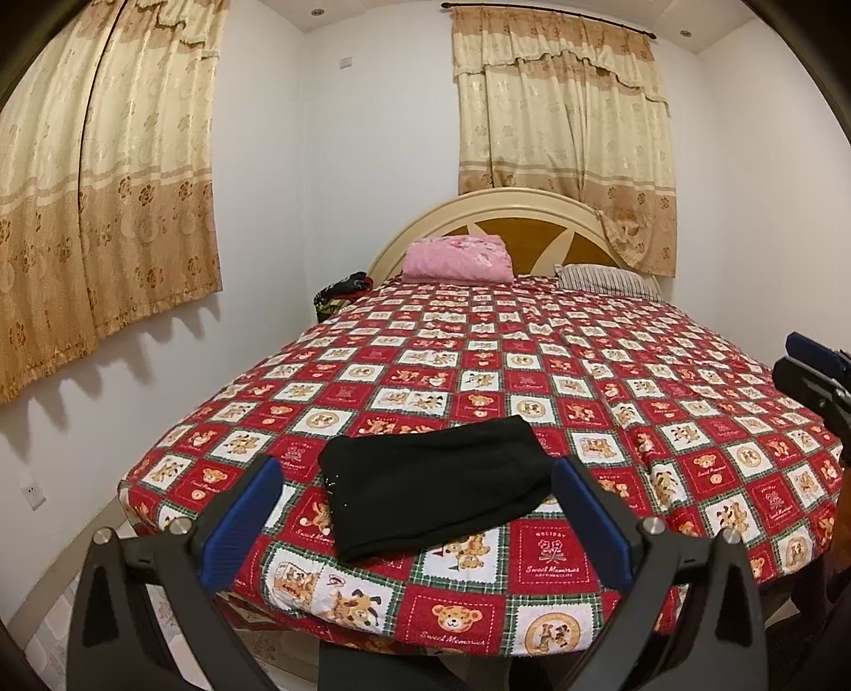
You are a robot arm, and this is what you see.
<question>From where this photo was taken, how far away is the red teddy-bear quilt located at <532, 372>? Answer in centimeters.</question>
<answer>Somewhere near 64.6 cm.</answer>
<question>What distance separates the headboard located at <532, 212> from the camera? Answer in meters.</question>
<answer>It's 1.698 m away.</answer>
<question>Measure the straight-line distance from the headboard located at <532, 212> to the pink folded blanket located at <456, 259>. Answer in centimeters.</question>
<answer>Estimated: 63.0 cm.</answer>
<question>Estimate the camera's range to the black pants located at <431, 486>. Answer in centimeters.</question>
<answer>Around 34.2 cm.</answer>
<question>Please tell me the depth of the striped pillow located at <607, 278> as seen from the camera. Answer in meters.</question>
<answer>Looks like 1.469 m.</answer>
